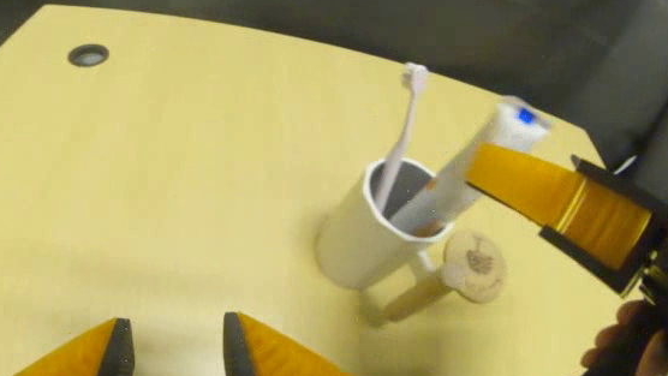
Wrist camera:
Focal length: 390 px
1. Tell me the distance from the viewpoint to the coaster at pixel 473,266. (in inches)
Approximately 16.3 inches.
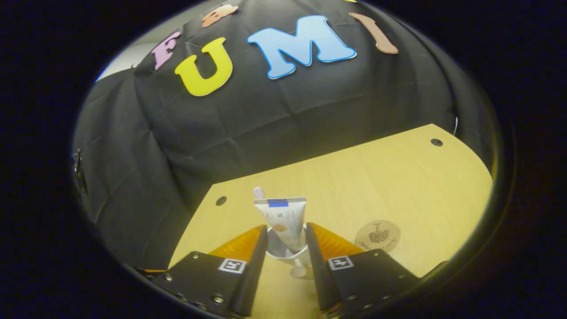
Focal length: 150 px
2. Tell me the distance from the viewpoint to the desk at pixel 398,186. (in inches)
Approximately 10.3 inches.
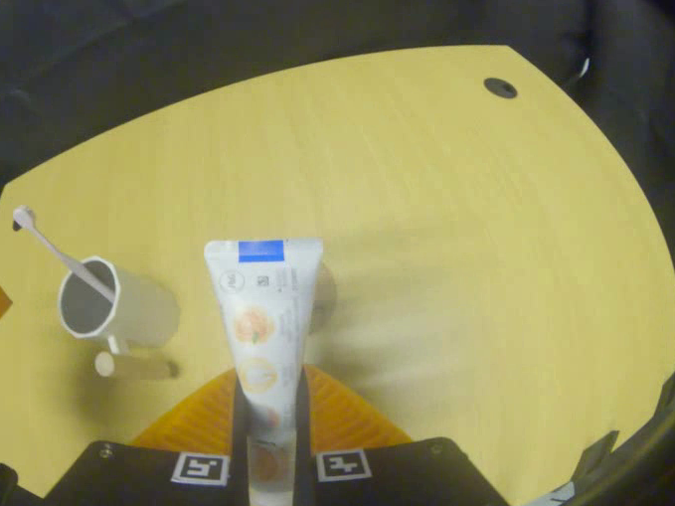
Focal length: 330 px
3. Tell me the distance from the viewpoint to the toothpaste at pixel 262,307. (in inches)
Approximately 4.2 inches.
